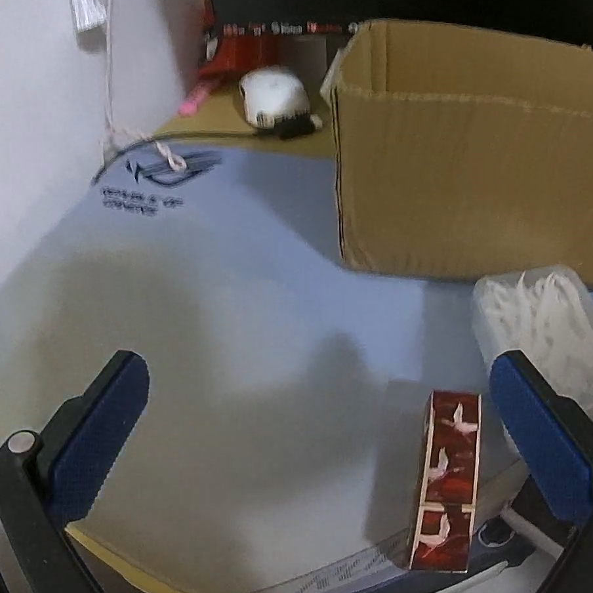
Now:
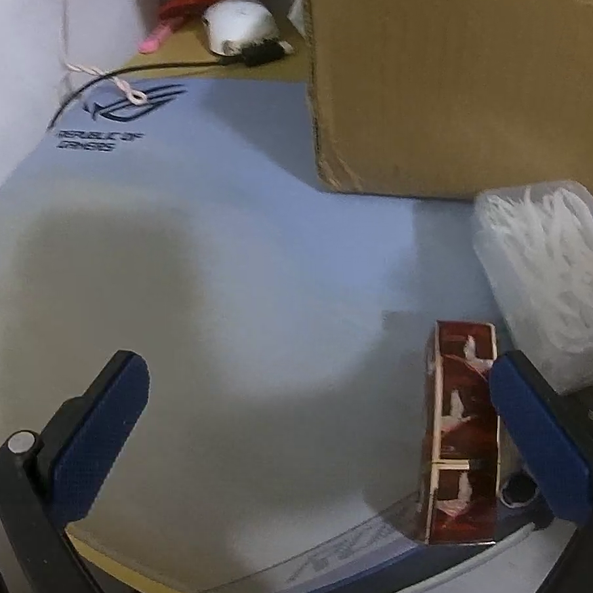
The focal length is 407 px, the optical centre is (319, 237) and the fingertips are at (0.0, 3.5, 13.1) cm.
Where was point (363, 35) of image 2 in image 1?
[381, 146]
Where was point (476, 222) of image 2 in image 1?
[475, 304]
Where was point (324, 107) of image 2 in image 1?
[347, 201]
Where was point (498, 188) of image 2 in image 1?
[496, 274]
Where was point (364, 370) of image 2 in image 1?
[368, 427]
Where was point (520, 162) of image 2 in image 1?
[520, 248]
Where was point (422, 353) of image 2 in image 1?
[418, 416]
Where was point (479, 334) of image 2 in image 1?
[468, 402]
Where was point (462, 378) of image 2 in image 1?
[450, 439]
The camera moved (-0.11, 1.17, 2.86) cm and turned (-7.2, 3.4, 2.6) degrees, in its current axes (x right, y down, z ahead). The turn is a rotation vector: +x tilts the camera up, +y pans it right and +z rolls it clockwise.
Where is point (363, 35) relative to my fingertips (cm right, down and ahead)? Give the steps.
Same point in image 1: (381, 146)
Lens distortion: too large to triangulate
Estimated depth ≈ 13.2 cm
Right of the camera ≈ 1.6 cm
Down from the camera ≈ -7.2 cm
Offset = (right, down, depth) - fingertips = (1.6, -7.2, 13.2) - (0.0, 3.5, 13.1) = (1.6, -10.7, 0.1) cm
If I closed now, would that point be between the fingertips? no
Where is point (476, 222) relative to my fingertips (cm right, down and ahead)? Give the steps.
Same point in image 1: (475, 304)
Lens distortion: too large to triangulate
Estimated depth ≈ 15.7 cm
Right of the camera ≈ 6.4 cm
Down from the camera ≈ -0.6 cm
Offset = (right, down, depth) - fingertips = (6.4, -0.6, 15.7) - (0.0, 3.5, 13.1) = (6.4, -4.1, 2.6) cm
If I closed now, would that point be between the fingertips? no
